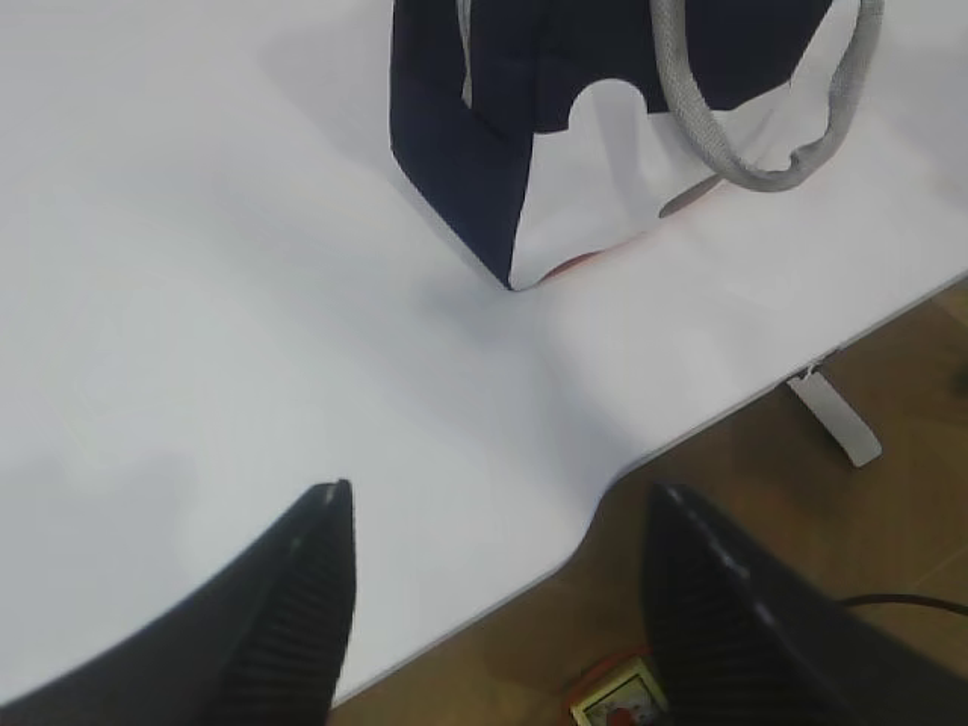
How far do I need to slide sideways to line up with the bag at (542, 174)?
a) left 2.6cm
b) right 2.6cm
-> b)
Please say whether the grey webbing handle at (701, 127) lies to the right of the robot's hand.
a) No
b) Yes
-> b)
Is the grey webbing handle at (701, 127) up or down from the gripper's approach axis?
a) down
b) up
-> b)
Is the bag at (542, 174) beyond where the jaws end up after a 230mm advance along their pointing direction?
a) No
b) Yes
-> b)
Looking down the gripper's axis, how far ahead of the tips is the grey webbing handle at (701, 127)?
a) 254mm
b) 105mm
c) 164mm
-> a)
